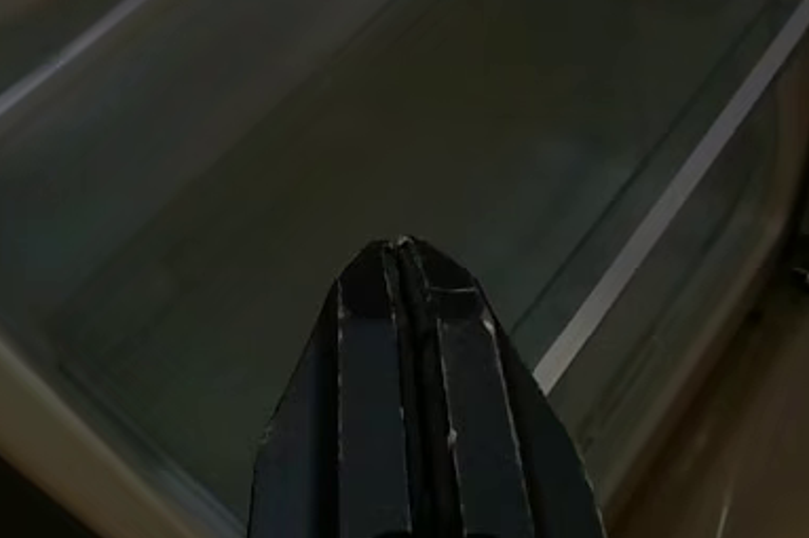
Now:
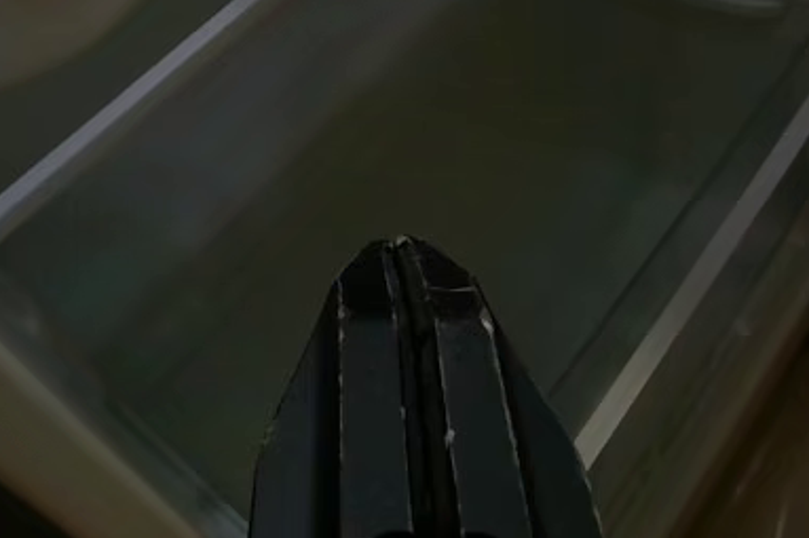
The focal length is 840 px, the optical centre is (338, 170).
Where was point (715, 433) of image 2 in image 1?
[657, 403]
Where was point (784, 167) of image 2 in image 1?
[725, 141]
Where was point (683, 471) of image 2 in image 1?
[626, 439]
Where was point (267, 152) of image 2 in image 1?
[225, 123]
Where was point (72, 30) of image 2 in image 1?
out of view
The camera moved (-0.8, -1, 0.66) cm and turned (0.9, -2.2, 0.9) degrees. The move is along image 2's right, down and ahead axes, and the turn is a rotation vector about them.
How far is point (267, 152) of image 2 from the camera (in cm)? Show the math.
Same point in image 1: (225, 123)
Lens distortion: small
Without the rotation = (225, 123) rotated by (-0.9, 2.2, -0.9) degrees = (257, 138)
Parallax in y = 138 - 152 = -14 px
Pixels from centre = 138 - 170 = -32 px
Depth = (focal length · move down - pixels from centre · move ahead) / parallax = (840 · (-1) - (-32) · 0.66) / (-14) = (-840 - (-21.12)) / (-14) = -818.88 / (-14) = 58.5 cm
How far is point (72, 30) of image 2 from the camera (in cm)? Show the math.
Same point in image 1: out of view, so can't triangulate
Depth ≈ 25.4 cm
